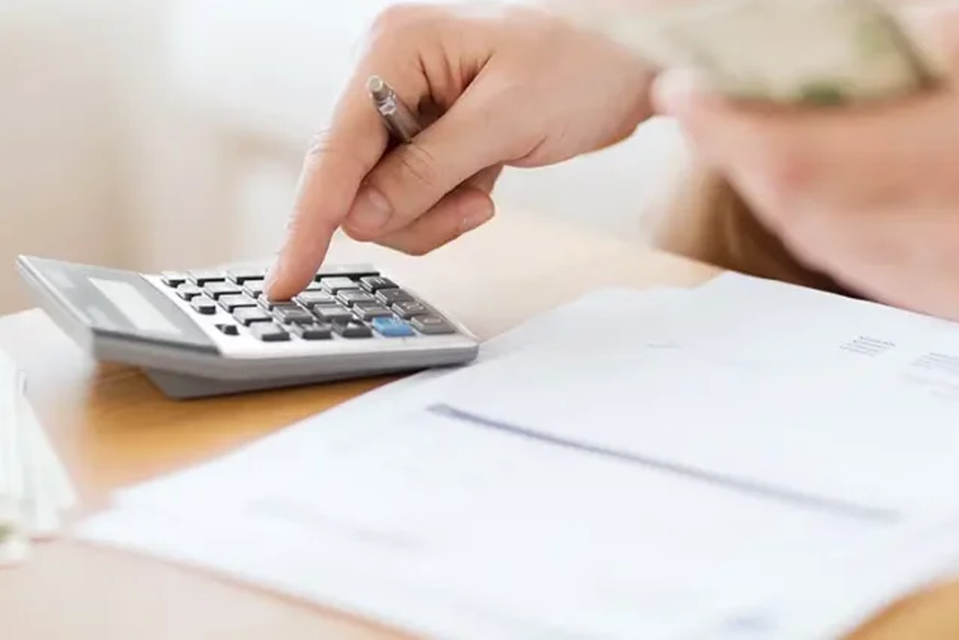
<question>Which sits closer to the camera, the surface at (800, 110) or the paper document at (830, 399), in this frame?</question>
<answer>surface at (800, 110)</answer>
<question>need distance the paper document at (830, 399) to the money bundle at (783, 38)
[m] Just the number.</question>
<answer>0.238</answer>
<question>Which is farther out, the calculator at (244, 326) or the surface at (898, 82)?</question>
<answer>calculator at (244, 326)</answer>
